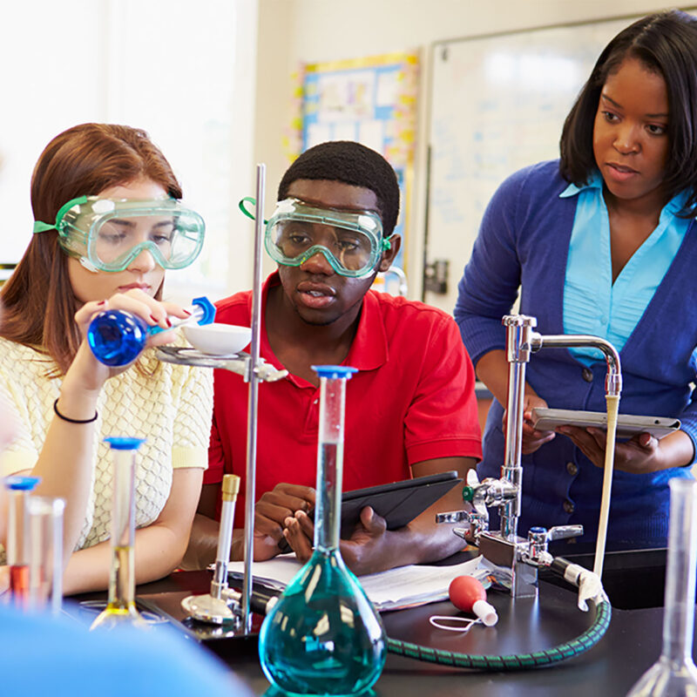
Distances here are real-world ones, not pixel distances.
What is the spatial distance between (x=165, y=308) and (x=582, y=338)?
1.99 ft

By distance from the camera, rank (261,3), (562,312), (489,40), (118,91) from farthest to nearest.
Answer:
(118,91), (261,3), (489,40), (562,312)

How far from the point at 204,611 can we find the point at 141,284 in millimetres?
576

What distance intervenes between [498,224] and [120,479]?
1.41 m

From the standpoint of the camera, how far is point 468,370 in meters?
1.88

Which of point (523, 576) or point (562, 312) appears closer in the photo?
point (523, 576)

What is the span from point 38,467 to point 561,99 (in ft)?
9.73

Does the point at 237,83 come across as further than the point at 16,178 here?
Yes

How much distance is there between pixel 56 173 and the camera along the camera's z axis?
1479 millimetres

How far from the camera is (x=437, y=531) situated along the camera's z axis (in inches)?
58.6

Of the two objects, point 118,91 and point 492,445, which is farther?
point 118,91

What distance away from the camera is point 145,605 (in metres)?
1.17

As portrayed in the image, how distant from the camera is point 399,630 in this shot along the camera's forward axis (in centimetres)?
118

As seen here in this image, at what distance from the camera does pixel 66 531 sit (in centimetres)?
124

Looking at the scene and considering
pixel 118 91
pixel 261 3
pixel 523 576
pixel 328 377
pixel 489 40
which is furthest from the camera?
pixel 118 91

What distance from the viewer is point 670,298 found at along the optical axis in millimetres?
1833

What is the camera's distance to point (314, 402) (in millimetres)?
1737

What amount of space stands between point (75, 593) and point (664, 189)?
4.32ft

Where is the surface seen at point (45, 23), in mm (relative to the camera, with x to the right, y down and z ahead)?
(-1877, -2017, 5770)

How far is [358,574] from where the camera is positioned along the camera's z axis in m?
1.37

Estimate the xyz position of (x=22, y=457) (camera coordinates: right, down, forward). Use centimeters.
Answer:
(-47, 16, 133)

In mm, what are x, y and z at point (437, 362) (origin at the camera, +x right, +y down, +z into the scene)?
(175, 28, 1825)

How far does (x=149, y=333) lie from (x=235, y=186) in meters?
4.01
